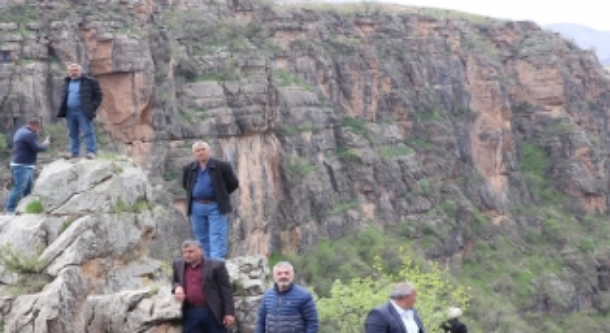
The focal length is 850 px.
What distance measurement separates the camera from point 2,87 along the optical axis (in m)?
43.5

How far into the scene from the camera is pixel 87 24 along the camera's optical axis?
4730 centimetres

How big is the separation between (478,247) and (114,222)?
192 ft

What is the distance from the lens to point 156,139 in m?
49.0

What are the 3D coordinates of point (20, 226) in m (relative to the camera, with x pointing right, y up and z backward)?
(-5.12, -1.07, -14.95)

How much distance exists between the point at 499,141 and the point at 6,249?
6921 cm

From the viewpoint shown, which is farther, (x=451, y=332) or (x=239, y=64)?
(x=239, y=64)

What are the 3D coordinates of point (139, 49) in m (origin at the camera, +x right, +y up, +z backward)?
(-9.36, 6.63, -47.78)

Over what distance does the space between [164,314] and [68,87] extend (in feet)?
20.1

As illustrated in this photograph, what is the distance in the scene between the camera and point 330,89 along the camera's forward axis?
69.1 m

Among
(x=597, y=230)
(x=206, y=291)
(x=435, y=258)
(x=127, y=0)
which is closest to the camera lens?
(x=206, y=291)

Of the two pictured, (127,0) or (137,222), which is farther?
(127,0)

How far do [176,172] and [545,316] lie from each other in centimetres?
2985

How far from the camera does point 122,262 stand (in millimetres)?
14838

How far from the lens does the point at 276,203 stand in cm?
5575

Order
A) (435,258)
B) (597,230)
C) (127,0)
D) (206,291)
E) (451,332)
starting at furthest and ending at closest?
(597,230) > (435,258) > (127,0) > (451,332) > (206,291)

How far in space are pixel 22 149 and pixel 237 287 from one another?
6.06m

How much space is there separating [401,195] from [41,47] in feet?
107

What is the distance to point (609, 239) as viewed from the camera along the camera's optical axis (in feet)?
259

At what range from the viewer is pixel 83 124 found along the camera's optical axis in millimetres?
15496

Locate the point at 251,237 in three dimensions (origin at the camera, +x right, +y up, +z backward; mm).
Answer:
(-3310, -4365, -51830)

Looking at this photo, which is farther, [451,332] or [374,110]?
[374,110]

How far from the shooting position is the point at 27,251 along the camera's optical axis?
47.5 ft
